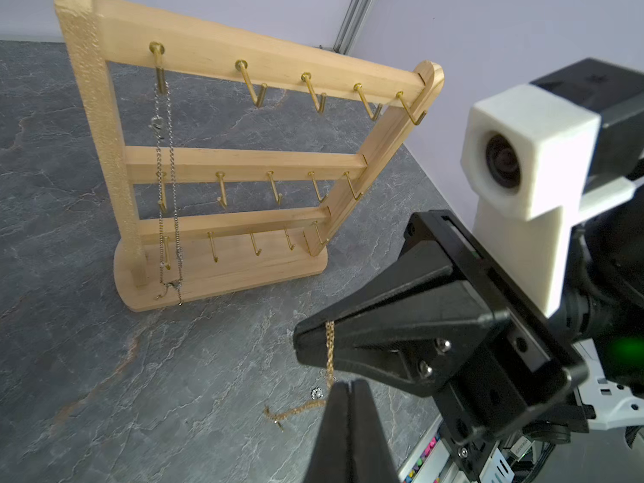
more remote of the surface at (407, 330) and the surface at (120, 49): the surface at (120, 49)
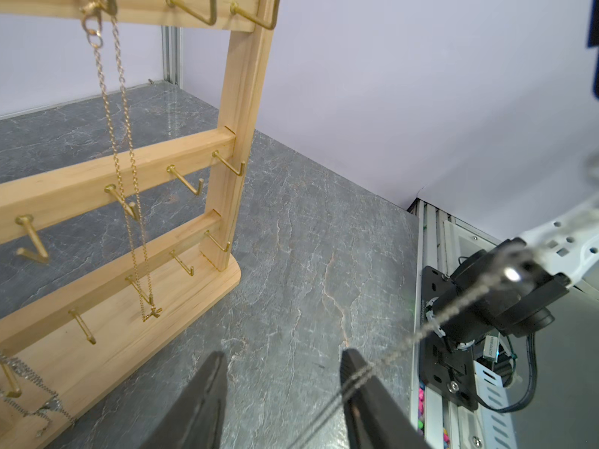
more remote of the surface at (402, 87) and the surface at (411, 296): the surface at (402, 87)
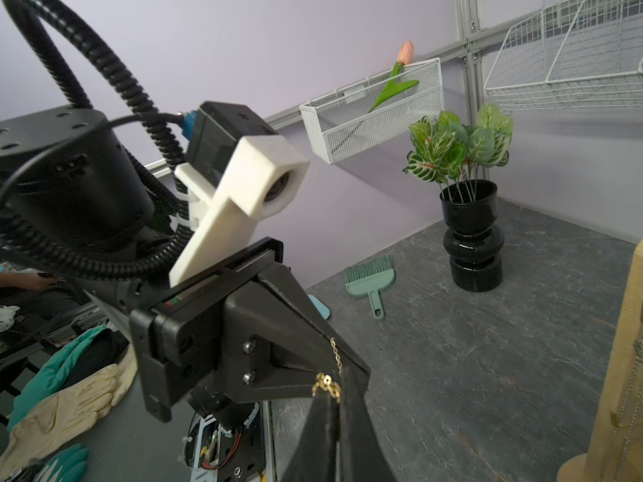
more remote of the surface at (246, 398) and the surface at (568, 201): the surface at (568, 201)
